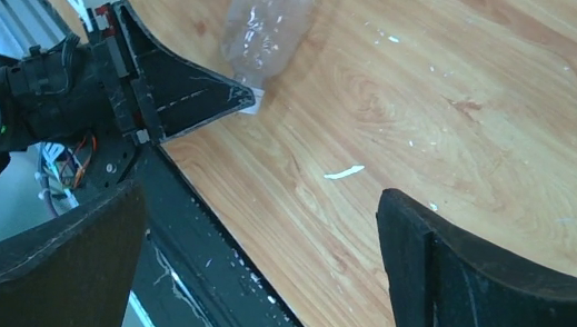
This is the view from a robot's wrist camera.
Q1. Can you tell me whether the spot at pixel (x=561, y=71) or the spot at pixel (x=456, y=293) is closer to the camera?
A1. spot at pixel (x=456, y=293)

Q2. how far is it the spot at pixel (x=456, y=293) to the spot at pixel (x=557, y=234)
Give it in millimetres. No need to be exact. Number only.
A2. 248

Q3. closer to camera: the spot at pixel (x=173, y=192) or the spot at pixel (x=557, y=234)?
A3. spot at pixel (x=557, y=234)

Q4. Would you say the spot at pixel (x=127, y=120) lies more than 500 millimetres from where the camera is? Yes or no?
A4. No

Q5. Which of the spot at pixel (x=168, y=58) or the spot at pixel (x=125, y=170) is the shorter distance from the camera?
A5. spot at pixel (x=168, y=58)

